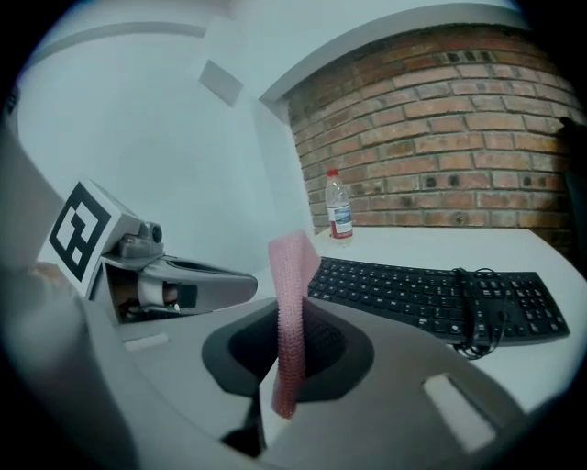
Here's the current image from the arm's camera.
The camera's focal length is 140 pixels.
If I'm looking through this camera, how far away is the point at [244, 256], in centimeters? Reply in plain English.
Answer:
Along the camera's viewing axis, the point at [244, 256] is 59.0 centimeters out.
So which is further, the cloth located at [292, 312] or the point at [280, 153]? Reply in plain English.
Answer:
Given the cloth located at [292, 312] and the point at [280, 153], the farther one from the lens is the point at [280, 153].
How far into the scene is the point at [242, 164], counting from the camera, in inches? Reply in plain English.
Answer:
The camera sees the point at [242, 164] at a depth of 22.8 inches.
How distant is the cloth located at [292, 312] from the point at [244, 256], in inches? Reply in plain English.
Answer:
Going straight from the point at [244, 256] to the cloth located at [292, 312] covers 22.1 inches.
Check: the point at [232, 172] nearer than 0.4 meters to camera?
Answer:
No
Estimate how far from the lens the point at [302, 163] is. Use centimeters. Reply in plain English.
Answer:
From the lens, the point at [302, 163] is about 63.0 centimeters away.
